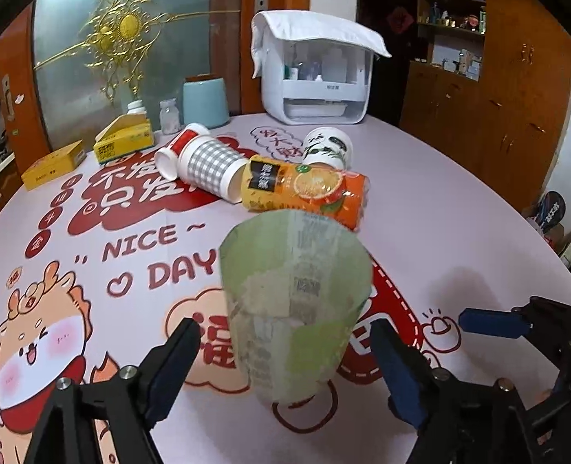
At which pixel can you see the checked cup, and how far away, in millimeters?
[210,168], 277 millimeters

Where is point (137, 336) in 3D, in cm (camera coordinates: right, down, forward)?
(-11.9, 8.1, 16.3)

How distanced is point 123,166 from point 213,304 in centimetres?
39.4

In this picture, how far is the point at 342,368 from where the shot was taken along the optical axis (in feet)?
0.511

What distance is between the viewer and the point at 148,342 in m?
0.160

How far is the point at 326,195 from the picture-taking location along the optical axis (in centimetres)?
23.8

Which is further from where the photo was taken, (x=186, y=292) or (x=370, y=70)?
(x=370, y=70)

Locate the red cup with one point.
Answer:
[179,147]

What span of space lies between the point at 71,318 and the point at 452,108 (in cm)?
221.1

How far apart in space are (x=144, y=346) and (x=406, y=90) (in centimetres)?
245.9

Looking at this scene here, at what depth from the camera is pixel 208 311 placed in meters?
0.188

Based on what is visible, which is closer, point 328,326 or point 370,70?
point 328,326

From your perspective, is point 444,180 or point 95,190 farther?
point 444,180

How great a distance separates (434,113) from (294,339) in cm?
219.1

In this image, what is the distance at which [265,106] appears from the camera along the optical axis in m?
0.602

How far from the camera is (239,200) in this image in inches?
11.84

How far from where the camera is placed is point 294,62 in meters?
0.471

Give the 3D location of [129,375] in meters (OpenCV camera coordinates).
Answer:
(-0.053, 0.047, 0.062)

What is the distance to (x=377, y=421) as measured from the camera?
0.124m
